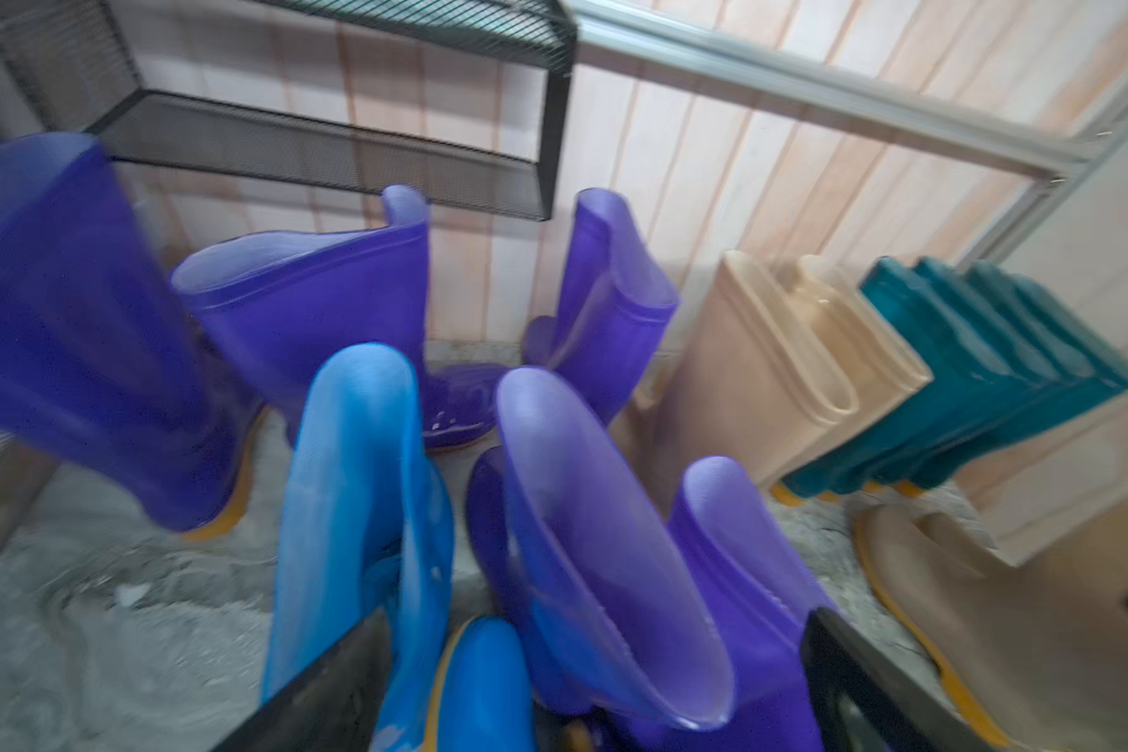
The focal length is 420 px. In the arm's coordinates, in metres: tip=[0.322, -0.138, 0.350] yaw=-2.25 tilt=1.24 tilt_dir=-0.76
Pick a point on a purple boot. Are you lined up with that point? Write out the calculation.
Purple boot: at (288, 296)
Spot straight below the gripper: (548, 694)
Offset right in the image ≈ -0.170 m
Offset up in the image ≈ 0.187 m
Image right, in the arm's axes = (cos(yaw), sin(yaw)) = (cos(-2.25), sin(-2.25)) = (-0.628, -0.778)
Image up, in the arm's axes = (-sin(yaw), cos(yaw)) = (0.778, -0.628)
Move = offset right · image right + offset up · image up = -0.170 · (-0.628, -0.778) + 0.187 · (0.778, -0.628) = (0.252, 0.015) m
New position = tip + move = (0.322, -0.138) + (0.252, 0.015) = (0.574, -0.123) m
Distance to move = √(0.252² + 0.015²) = 0.252 m
Lined up (within 0.02 m)? 0.252 ≥ 0.02, so no
